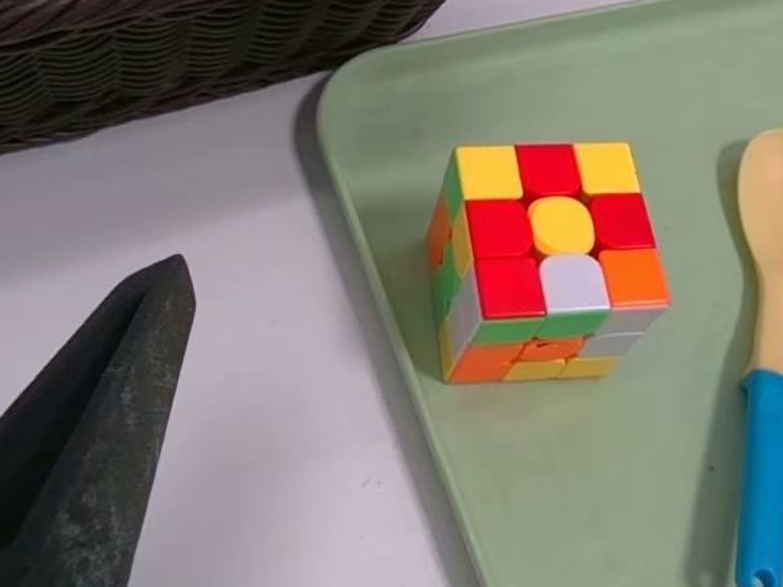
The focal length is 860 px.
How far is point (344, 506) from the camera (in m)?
0.261
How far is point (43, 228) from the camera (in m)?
0.281
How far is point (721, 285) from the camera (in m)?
0.311
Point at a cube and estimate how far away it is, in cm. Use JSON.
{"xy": [541, 238], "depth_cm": 24.1}
